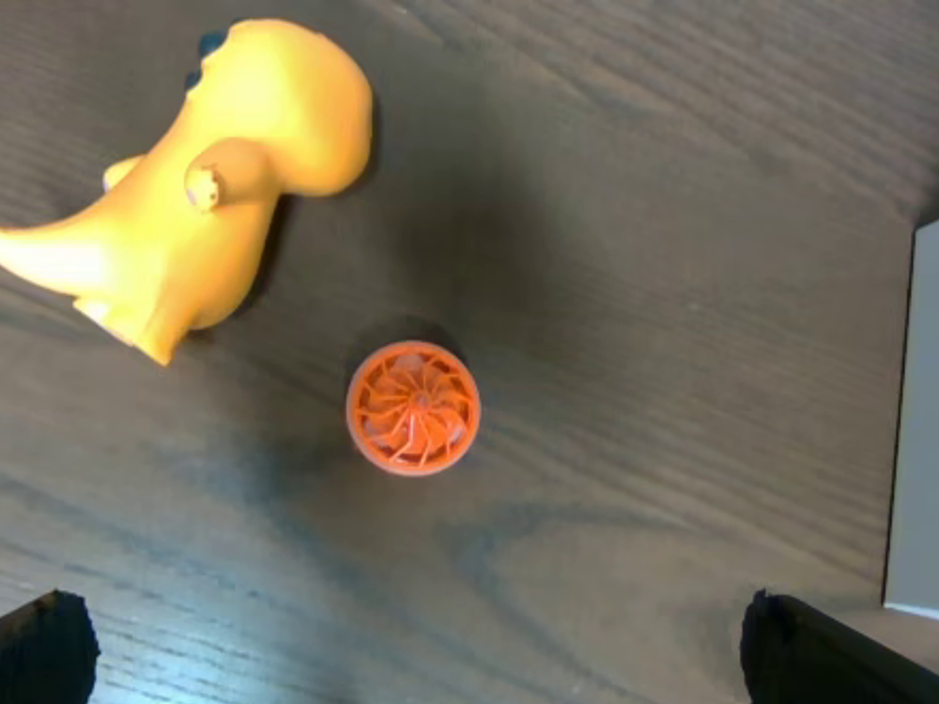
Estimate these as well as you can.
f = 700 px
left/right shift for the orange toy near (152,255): Left by 8.4 cm
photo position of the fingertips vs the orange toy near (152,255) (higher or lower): Lower
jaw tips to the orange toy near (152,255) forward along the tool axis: 14.9 cm
